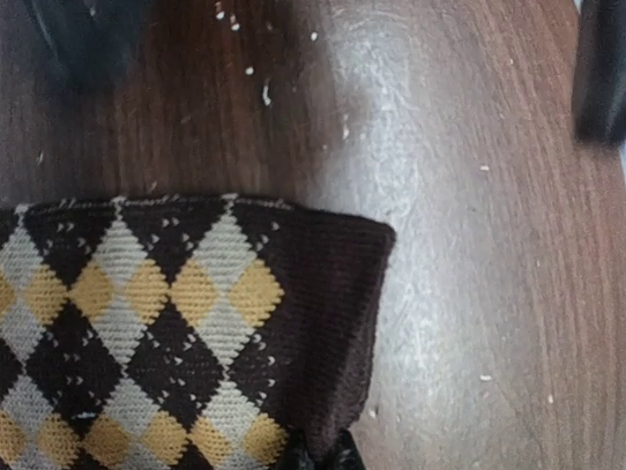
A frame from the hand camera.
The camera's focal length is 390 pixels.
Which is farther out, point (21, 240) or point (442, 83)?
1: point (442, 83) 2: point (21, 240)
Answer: 1
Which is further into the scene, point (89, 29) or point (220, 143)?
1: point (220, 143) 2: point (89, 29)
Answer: 1
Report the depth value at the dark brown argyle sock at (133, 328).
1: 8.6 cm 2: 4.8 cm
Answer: 1
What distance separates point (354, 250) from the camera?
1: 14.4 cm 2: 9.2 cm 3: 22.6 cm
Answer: 2
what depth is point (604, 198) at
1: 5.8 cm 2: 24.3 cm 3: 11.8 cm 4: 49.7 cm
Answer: 3
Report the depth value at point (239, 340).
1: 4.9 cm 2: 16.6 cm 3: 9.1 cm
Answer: 3
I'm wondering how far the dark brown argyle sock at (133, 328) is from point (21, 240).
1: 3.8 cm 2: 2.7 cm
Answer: 1
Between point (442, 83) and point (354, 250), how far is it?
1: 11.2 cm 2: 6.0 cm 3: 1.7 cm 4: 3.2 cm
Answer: 2
